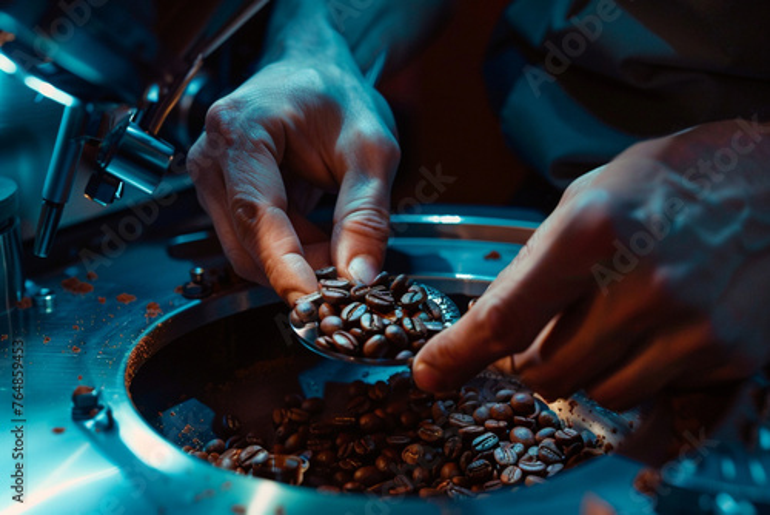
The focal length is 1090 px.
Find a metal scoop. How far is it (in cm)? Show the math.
Position in the image: (328, 353)
Endpoints: (307, 347), (459, 310)
Size in pixels = √((459 − 307)² + (347 − 310)²) = 156 px
True size ≈ 9.0 cm
Depth = focal length × true size / size in pixels = 1090 × 9.0 / 156 = 62.9 cm
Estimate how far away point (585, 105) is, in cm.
80.8
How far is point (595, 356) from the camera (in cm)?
54.2
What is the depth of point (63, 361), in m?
0.614
